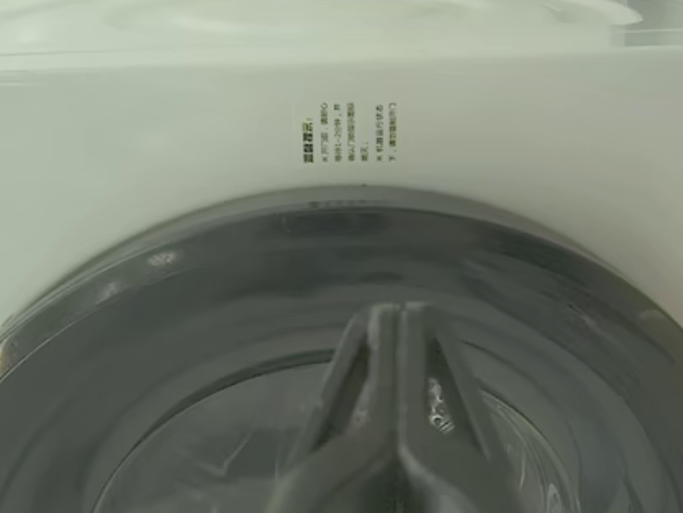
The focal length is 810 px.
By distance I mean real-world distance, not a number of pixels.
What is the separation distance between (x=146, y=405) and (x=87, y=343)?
0.053 metres

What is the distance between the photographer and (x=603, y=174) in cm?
42.2

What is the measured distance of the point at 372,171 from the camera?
416 mm

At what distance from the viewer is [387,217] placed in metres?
0.391

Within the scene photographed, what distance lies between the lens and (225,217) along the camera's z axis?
0.397 meters

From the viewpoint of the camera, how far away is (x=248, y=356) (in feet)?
1.424

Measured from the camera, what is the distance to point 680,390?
425 millimetres

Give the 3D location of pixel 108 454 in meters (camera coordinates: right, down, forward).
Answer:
(-0.125, 0.108, 0.448)

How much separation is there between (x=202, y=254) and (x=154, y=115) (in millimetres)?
72

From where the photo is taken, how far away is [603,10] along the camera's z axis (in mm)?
560

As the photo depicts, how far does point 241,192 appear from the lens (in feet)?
1.369

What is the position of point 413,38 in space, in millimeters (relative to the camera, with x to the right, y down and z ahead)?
(40, -117, 446)

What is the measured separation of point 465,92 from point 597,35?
0.094 metres

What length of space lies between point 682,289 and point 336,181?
20.4cm

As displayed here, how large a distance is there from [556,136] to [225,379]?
0.218 m

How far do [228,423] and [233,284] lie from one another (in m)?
0.104

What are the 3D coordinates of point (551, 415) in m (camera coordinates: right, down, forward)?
(0.119, 0.090, 0.448)

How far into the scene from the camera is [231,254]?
394 millimetres
